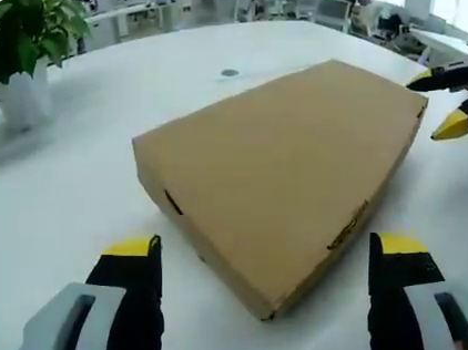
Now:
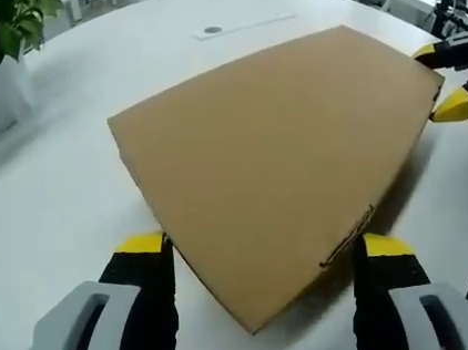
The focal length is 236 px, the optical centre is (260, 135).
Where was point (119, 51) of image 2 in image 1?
[139, 80]
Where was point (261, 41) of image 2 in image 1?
hidden
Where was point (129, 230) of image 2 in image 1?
[94, 257]
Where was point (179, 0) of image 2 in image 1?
[212, 35]
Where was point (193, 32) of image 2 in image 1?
[213, 71]
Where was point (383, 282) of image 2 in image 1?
on the gripper
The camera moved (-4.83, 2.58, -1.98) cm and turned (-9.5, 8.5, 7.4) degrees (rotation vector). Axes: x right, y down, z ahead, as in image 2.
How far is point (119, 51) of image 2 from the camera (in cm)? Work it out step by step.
In image 1: (139, 80)
Lens distortion: too large to triangulate
Depth ≈ 41.7 cm
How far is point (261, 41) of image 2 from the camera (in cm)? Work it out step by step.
In image 1: hidden, so can't triangulate
Depth ≈ 43.3 cm
